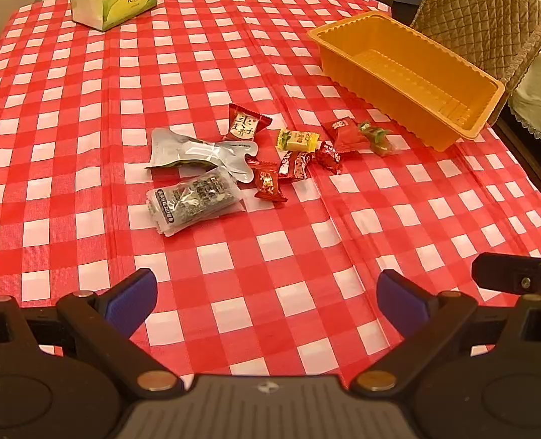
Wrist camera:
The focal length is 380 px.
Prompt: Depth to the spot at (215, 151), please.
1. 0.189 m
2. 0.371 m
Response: 2. 0.371 m

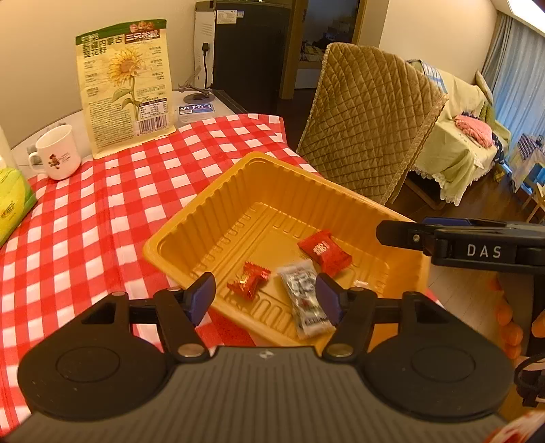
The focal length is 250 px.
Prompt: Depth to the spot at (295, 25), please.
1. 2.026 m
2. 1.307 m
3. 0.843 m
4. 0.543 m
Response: 1. 2.026 m

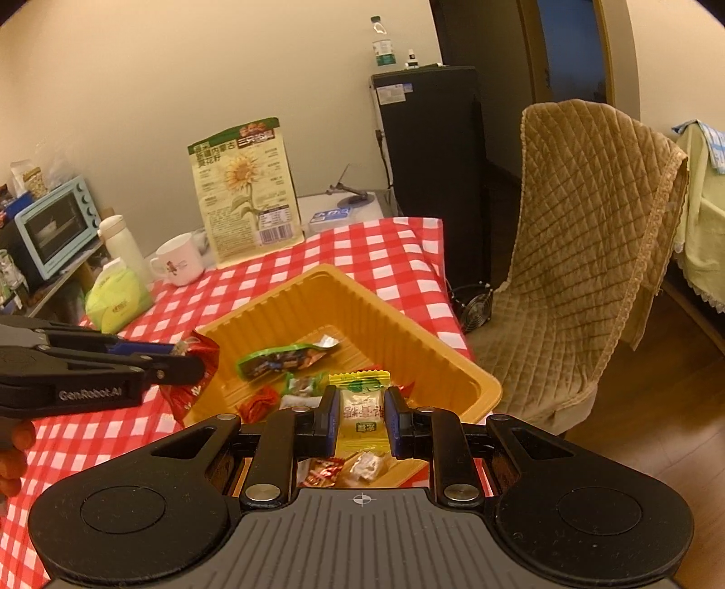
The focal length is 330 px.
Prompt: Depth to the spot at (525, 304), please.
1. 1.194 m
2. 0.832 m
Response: 2. 0.832 m

